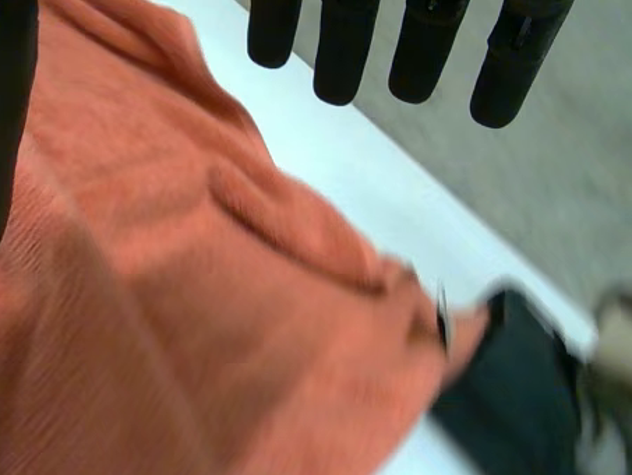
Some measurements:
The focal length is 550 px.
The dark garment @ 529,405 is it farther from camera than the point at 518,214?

no

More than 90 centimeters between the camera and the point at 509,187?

no

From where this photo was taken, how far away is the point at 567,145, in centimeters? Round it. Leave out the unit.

63

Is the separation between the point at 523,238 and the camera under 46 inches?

yes

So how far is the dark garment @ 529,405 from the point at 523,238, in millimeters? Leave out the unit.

414

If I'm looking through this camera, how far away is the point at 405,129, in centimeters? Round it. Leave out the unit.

69

